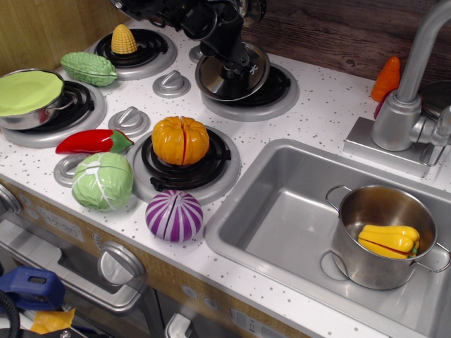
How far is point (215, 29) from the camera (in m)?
0.457
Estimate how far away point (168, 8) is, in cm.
39.1
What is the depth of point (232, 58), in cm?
48.1
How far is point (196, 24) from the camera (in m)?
0.436
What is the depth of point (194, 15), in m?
0.424
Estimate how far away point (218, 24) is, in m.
0.455
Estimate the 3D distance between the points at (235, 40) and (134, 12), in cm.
16.3
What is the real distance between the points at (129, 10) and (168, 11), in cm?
6.8
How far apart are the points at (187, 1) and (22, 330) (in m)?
0.319
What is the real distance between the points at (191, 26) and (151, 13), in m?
0.073
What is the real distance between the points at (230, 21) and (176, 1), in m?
0.096
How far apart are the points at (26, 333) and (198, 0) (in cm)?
32.0
